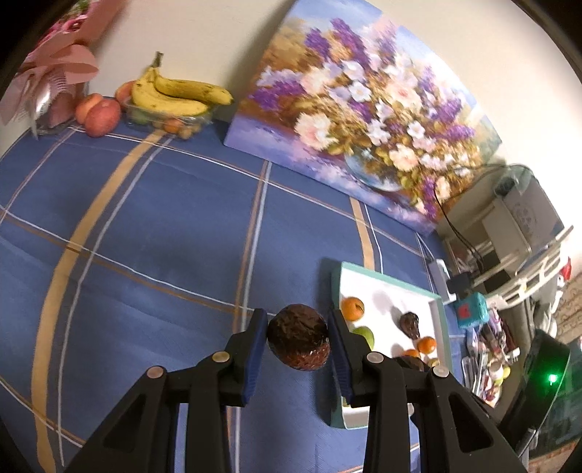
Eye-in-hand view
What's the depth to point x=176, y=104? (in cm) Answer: 29.0
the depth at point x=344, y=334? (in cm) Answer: 8.7
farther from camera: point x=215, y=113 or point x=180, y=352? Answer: point x=215, y=113
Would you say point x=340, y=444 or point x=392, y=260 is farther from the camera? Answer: point x=392, y=260
